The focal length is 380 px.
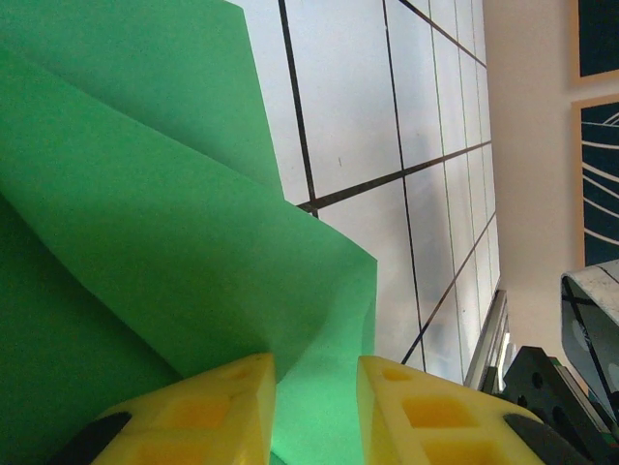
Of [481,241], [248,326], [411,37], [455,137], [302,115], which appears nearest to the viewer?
[248,326]

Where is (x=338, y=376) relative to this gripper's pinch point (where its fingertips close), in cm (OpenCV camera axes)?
(0.8, 0.7, 1.7)

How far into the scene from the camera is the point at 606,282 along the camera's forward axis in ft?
0.383

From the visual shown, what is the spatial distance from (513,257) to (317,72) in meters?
0.585

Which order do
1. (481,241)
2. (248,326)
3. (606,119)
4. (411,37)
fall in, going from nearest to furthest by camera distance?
1. (248,326)
2. (411,37)
3. (481,241)
4. (606,119)

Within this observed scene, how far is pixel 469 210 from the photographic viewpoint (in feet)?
1.264

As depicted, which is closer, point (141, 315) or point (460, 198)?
point (141, 315)

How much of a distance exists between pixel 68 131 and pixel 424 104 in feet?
0.796

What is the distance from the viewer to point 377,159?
0.618 feet

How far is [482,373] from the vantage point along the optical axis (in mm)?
417

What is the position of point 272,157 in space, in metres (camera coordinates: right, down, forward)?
(-0.011, -0.023, 0.116)

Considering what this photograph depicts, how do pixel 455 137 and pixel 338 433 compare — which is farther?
pixel 455 137

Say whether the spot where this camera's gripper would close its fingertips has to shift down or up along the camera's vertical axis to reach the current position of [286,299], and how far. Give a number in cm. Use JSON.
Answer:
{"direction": "up", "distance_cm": 1.8}

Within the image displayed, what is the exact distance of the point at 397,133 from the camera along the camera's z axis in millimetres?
212

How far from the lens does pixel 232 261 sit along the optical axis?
84 mm

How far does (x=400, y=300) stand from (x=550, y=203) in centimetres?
48.6

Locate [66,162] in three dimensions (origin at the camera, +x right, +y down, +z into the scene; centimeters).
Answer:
(-3.9, -1.2, 6.2)

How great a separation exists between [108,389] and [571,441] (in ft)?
0.510

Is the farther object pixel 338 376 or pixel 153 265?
pixel 338 376

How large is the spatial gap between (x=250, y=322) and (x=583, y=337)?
0.388 feet

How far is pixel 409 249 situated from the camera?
8.83 inches

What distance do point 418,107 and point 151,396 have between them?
23.3 cm

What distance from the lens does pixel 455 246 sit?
32.6cm

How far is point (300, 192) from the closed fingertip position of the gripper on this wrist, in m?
0.061

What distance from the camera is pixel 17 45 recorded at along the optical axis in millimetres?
62

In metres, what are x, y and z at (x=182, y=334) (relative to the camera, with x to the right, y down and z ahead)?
(-0.026, 0.020, 0.078)

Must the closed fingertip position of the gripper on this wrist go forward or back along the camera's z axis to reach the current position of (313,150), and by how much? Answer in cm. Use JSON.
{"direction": "forward", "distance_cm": 4.5}
